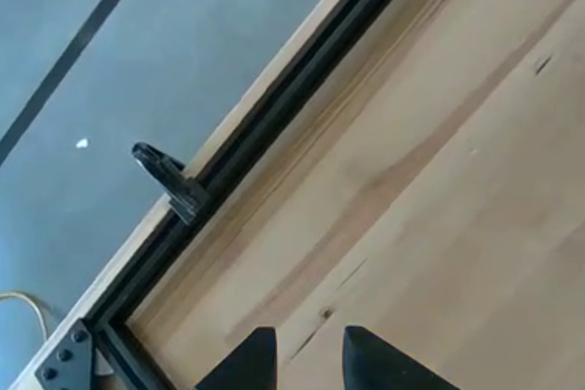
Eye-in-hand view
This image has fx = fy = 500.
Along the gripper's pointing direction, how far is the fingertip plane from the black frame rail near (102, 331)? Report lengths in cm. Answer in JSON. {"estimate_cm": 23.8}
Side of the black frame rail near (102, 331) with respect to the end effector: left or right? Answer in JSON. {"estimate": "left"}
